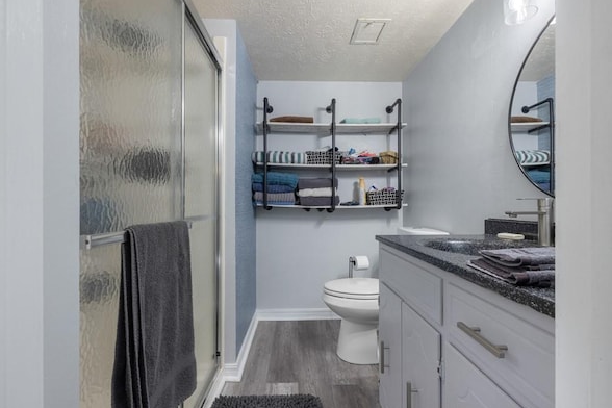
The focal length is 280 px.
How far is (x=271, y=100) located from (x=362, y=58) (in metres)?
0.84

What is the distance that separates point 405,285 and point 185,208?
0.94m

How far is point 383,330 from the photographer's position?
131 centimetres

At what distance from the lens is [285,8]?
1.60 metres

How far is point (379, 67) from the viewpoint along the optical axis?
2294mm

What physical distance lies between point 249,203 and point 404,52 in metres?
1.60

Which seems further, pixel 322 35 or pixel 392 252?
pixel 322 35

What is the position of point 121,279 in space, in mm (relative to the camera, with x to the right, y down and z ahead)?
(-458, 187, 696)

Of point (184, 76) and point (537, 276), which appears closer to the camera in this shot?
point (537, 276)

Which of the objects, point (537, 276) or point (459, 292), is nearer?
point (537, 276)

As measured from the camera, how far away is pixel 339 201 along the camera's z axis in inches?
97.7

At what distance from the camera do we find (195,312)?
4.23ft

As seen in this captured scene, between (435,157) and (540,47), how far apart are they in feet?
2.91

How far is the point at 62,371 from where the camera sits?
39 cm

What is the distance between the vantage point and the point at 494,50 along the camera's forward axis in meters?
1.43

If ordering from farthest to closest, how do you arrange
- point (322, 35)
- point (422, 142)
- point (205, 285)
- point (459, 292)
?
point (422, 142) → point (322, 35) → point (205, 285) → point (459, 292)

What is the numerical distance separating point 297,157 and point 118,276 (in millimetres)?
1708

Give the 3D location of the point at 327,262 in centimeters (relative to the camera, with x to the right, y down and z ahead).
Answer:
(19, 52, 252)

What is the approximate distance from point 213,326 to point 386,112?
2.17 metres

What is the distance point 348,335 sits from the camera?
1.86 m

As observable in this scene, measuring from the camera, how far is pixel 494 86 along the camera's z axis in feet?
4.72

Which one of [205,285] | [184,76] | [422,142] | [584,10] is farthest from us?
[422,142]

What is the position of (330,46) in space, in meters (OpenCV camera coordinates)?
(0.17, -1.10, 1.98)
